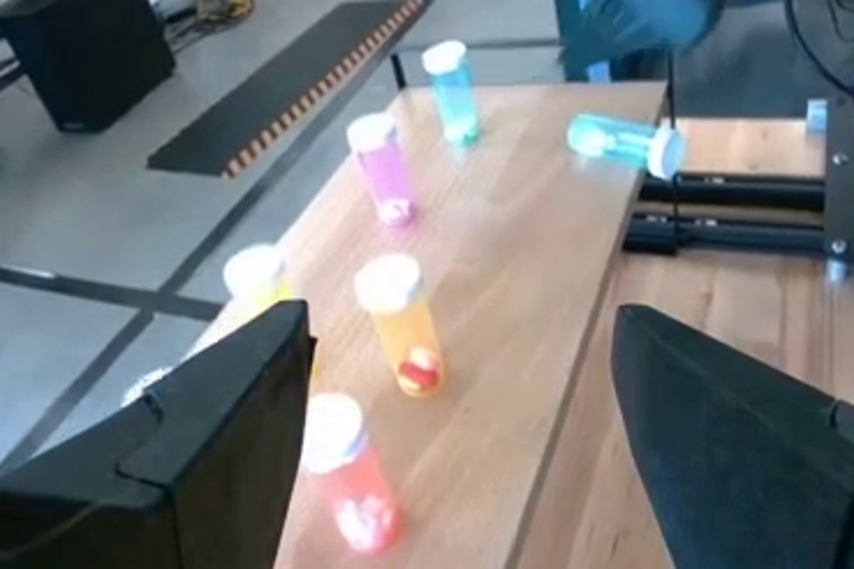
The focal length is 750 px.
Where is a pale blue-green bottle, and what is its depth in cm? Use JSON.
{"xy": [445, 65], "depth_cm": 46.6}
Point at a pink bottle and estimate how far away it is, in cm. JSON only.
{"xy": [373, 144], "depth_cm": 40.8}
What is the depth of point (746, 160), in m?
0.639
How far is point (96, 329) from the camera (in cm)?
213.6
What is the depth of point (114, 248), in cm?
246.7
